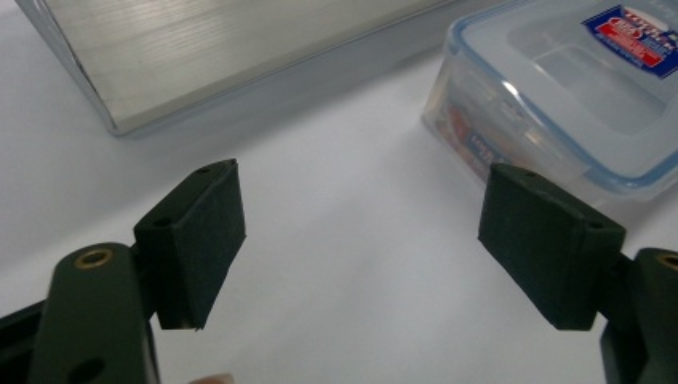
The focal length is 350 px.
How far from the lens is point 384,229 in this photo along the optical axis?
197 millimetres

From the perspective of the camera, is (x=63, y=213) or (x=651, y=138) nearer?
(x=651, y=138)

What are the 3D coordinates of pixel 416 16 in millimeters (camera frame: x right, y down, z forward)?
(68, -154, 303)

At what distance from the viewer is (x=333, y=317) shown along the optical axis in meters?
0.17

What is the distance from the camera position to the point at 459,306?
7.04 inches

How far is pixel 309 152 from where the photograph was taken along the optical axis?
0.717 ft

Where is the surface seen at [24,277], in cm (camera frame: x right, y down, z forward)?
(-14.9, 4.0, 16.3)

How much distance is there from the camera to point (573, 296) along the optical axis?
0.256 ft

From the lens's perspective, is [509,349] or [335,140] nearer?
[509,349]

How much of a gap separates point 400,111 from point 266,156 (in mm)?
100

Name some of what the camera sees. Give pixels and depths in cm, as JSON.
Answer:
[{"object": "container", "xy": [558, 88], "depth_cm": 16.6}]

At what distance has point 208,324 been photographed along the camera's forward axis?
16.2cm

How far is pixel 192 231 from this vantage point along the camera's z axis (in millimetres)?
78

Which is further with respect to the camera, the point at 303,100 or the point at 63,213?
the point at 303,100

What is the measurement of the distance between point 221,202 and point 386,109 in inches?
6.92

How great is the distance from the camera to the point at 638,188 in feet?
0.46

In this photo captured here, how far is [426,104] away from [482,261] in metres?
0.11

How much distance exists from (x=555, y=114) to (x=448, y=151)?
79 mm
